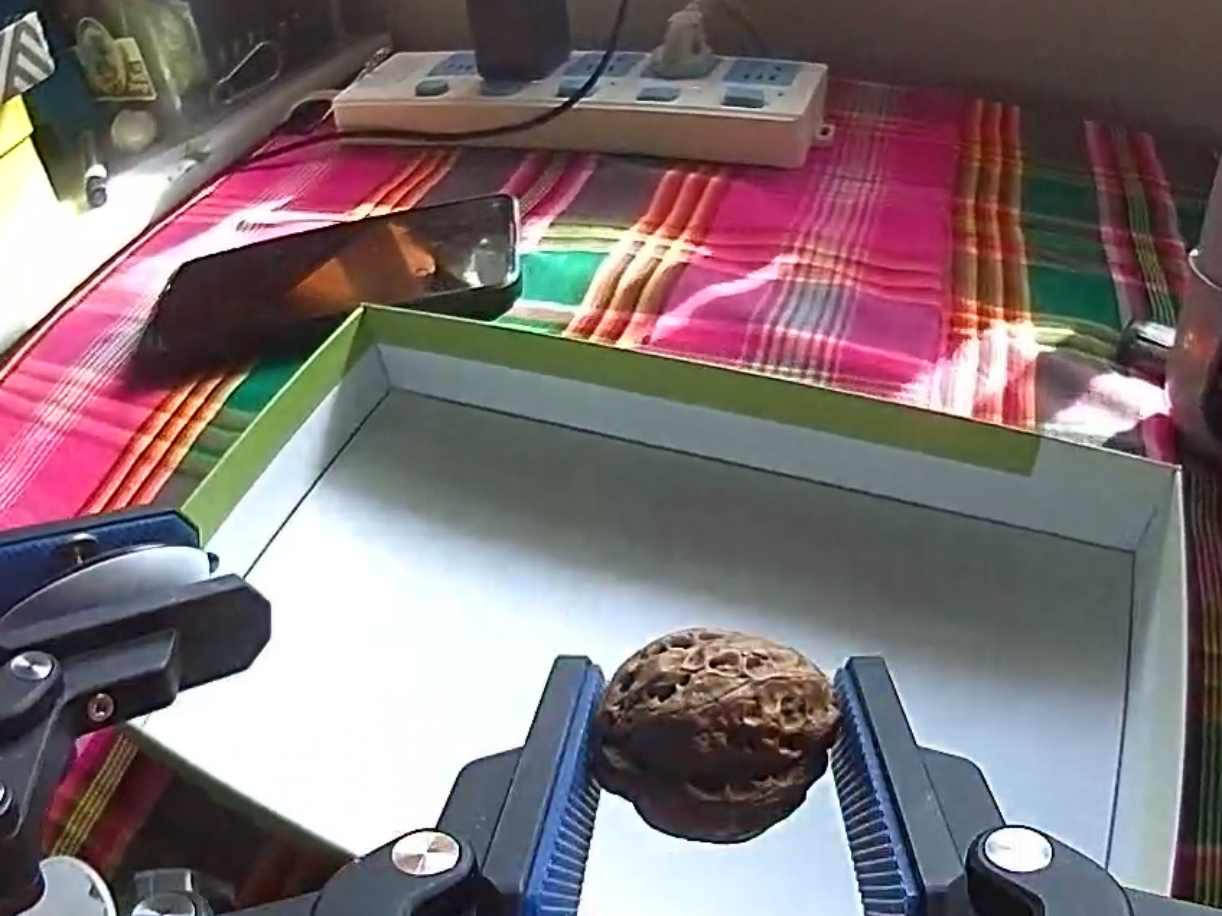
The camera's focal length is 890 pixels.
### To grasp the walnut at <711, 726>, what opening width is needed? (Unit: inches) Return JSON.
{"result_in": 1.1}

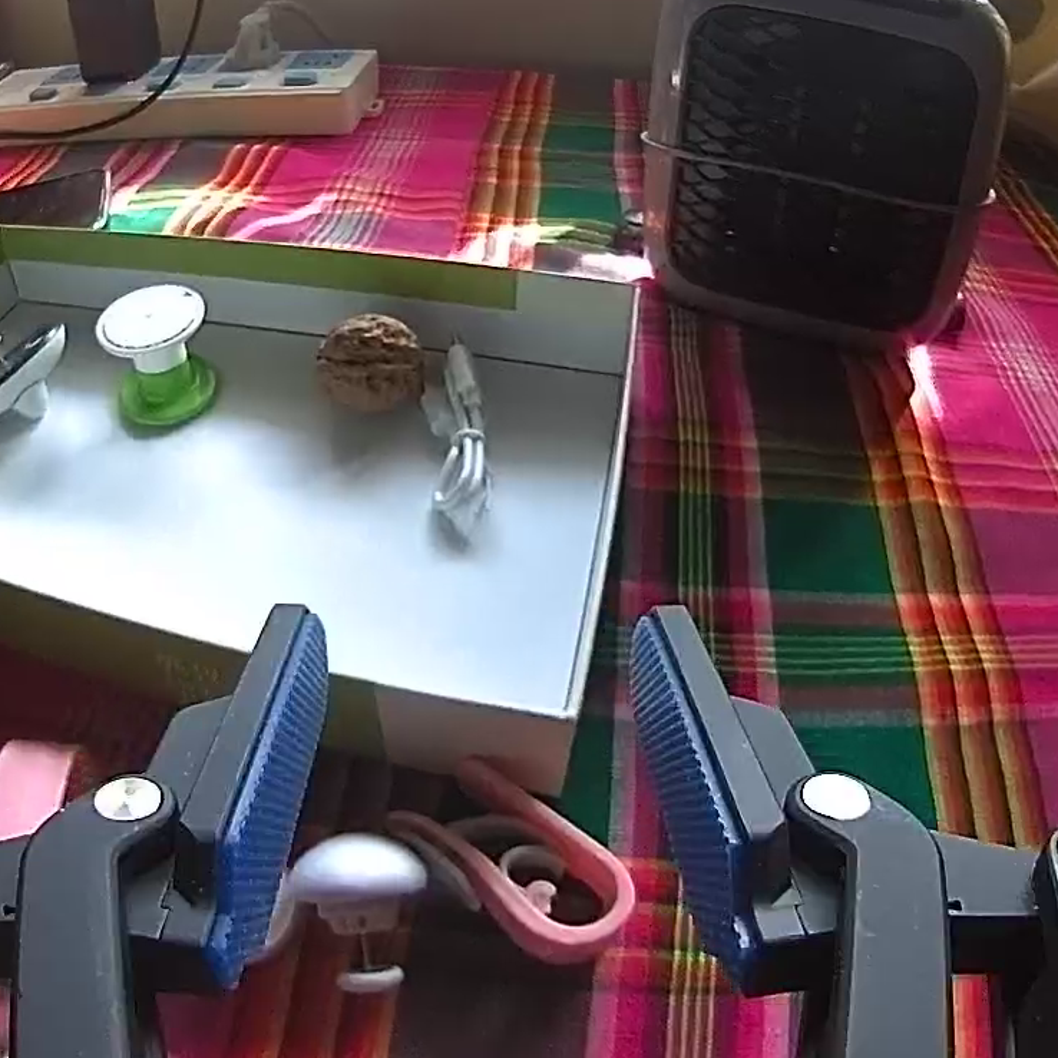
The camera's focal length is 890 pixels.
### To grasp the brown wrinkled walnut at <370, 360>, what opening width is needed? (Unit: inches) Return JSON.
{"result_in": 1.2}

